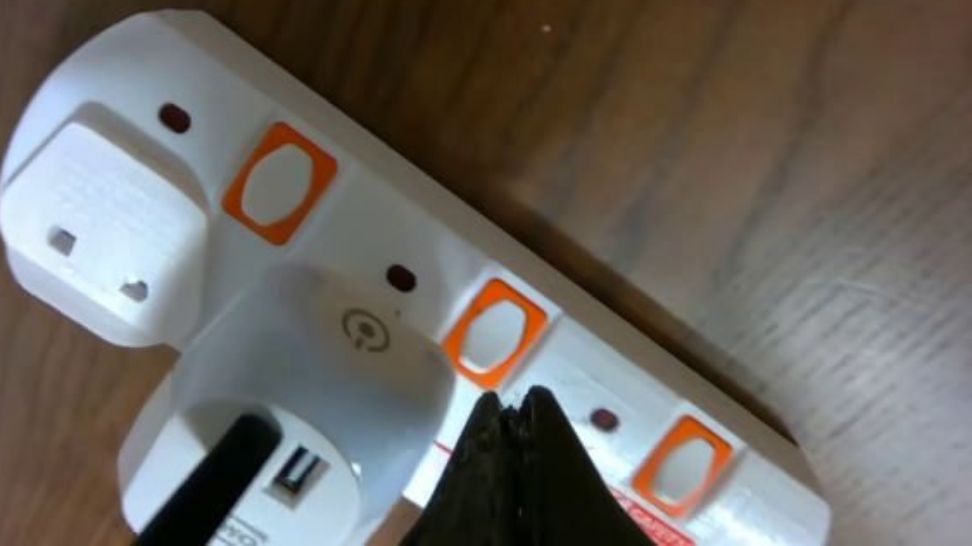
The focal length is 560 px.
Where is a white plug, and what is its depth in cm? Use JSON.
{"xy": [97, 227], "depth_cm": 11.6}
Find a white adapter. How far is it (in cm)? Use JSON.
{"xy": [278, 408], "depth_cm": 8.9}
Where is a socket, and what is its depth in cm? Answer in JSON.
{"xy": [382, 270], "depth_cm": 11.7}
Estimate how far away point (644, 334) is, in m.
0.14
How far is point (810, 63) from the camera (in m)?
0.11
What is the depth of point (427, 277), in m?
0.12
